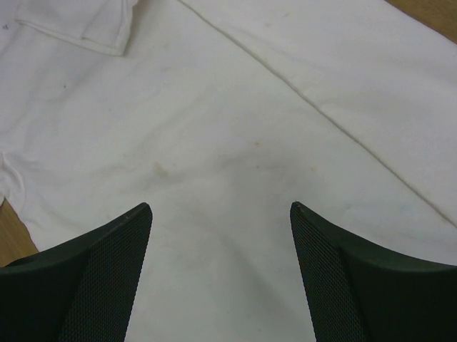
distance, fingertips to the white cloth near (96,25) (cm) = 27.2
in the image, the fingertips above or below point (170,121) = below
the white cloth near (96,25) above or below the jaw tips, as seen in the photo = above
